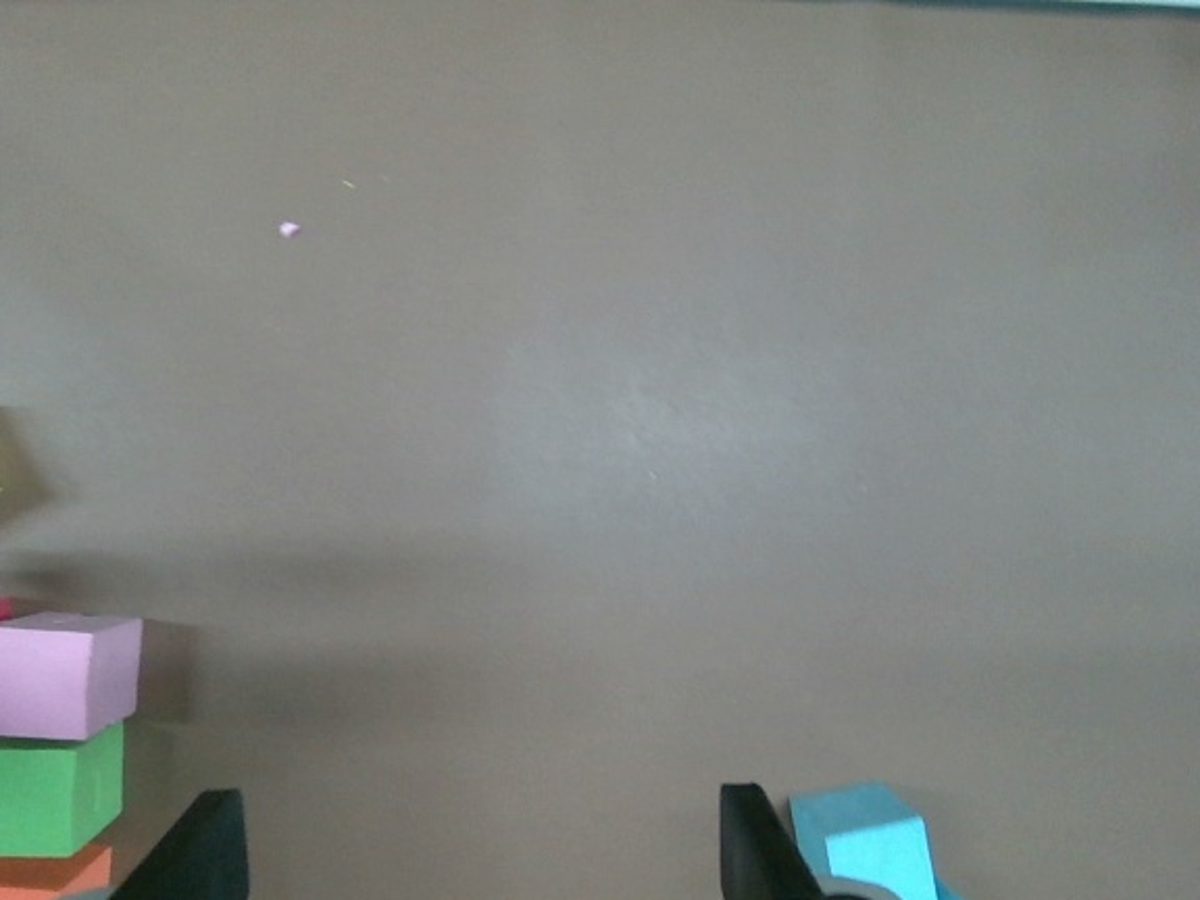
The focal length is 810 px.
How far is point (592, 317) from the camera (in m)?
0.505
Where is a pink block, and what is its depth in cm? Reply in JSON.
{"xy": [59, 676], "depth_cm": 43.2}
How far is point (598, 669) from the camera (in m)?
0.509
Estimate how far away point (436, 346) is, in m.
0.501
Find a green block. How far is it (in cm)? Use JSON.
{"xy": [40, 796], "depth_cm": 43.5}
